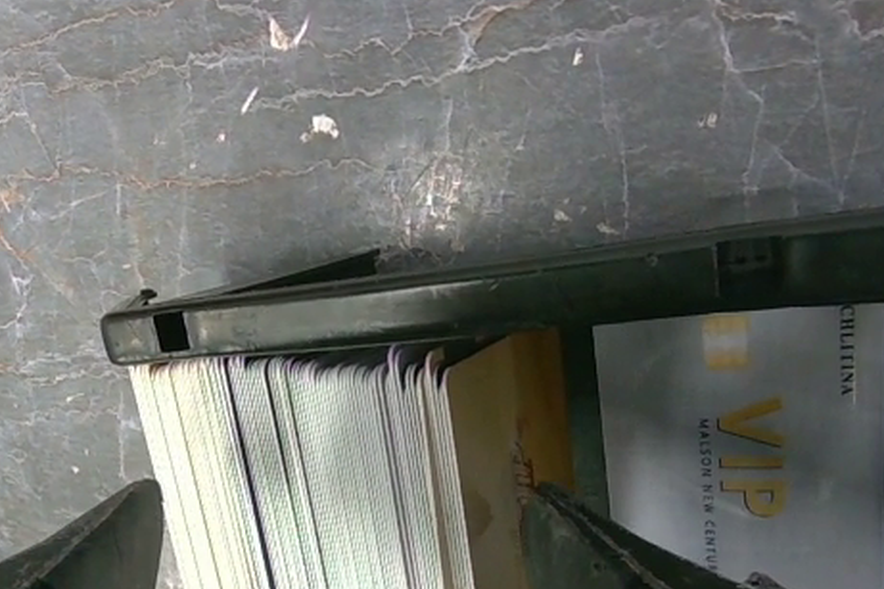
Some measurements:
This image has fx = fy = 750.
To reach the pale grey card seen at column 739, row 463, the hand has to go right.
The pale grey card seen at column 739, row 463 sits 16 cm from the camera.
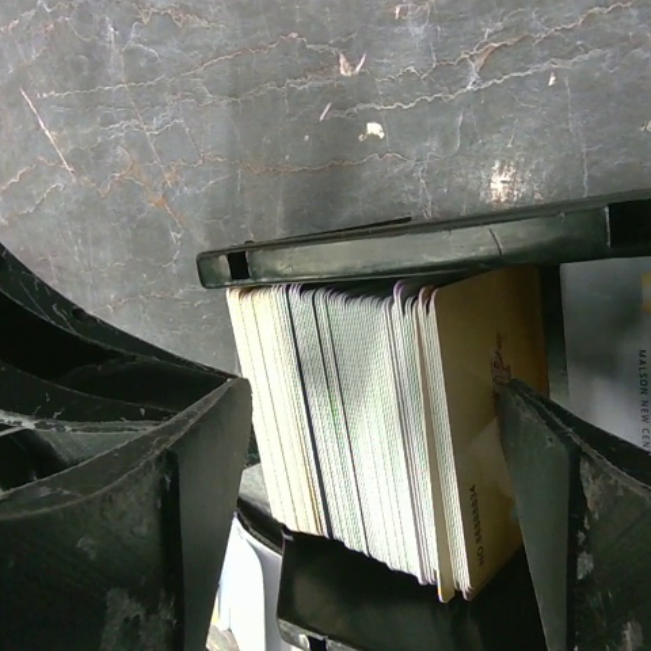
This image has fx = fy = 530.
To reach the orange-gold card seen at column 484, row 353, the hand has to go right.
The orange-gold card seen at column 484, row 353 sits 14 cm from the camera.
